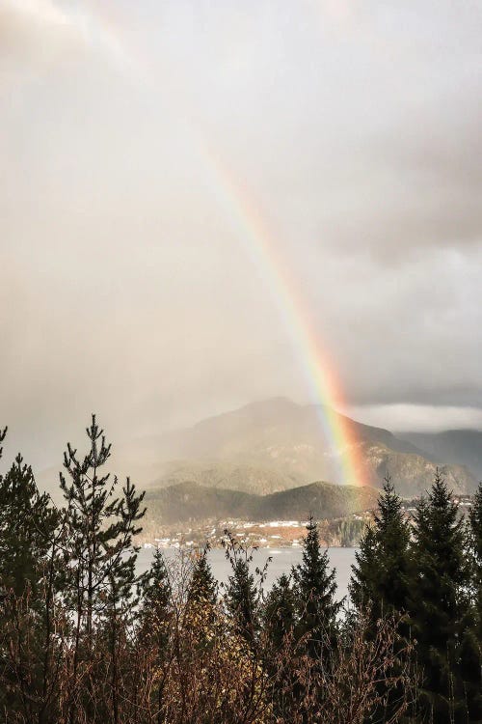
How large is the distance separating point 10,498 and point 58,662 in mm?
16702

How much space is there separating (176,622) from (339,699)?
2.30m

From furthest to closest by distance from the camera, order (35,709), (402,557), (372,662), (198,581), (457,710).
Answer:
(402,557)
(457,710)
(35,709)
(198,581)
(372,662)

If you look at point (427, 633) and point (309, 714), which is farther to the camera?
point (427, 633)

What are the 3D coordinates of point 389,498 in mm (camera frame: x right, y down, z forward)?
(8356, 7653, 32094)

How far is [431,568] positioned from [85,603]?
50.5 ft

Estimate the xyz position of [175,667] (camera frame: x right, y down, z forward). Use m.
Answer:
(-0.71, 3.34, 6.25)

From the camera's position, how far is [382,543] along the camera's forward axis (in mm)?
25500

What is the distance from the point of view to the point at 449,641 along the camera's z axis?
717 inches

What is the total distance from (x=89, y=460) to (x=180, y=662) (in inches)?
372

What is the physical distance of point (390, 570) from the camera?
22531 mm

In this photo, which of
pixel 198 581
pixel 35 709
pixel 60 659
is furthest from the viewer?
pixel 35 709

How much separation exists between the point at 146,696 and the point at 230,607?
3.85 meters

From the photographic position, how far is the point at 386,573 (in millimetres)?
22641

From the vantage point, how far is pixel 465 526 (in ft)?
68.3

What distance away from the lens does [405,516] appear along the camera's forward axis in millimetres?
28953

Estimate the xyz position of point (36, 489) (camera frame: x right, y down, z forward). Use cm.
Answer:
(-805, 502, 2248)

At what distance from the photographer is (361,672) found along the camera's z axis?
5.91 m

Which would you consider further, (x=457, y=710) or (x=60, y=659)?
(x=457, y=710)

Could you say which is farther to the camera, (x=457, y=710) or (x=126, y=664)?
(x=457, y=710)

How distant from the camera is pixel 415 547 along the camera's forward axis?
811 inches

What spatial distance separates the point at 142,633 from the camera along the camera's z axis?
6730mm

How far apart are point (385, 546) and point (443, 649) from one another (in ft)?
20.3
